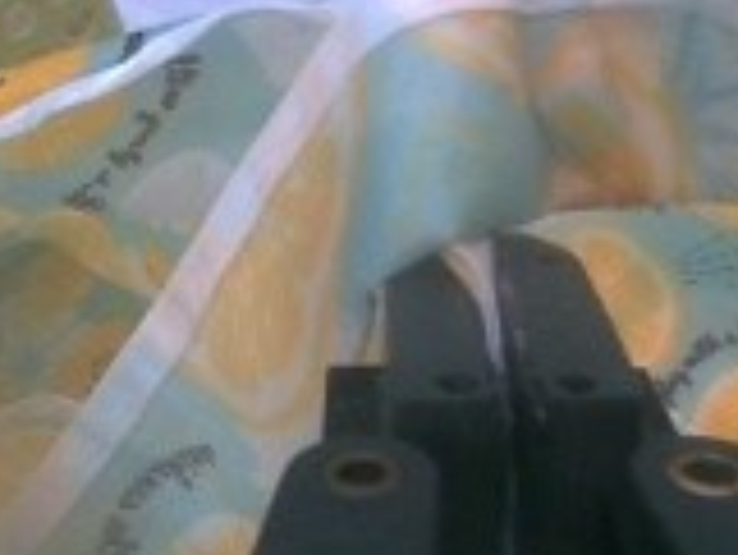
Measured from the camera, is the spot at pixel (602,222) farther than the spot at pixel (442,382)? yes
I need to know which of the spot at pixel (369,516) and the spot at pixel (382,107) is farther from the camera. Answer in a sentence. The spot at pixel (382,107) lies farther out.
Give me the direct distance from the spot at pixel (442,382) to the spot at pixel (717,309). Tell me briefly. 190 mm or so.
